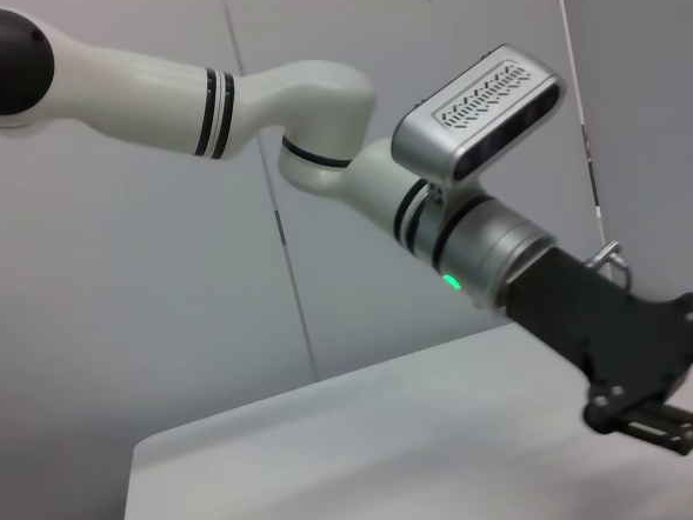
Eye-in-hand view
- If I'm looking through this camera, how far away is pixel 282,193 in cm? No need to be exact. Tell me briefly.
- Maybe 93 cm.
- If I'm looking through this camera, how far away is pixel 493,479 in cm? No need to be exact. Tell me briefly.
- Maybe 60 cm.
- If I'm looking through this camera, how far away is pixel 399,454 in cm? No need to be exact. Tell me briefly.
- Maybe 68 cm.
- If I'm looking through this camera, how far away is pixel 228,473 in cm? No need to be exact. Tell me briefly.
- Maybe 72 cm.
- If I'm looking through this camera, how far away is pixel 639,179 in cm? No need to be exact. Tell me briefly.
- Maybe 91 cm.
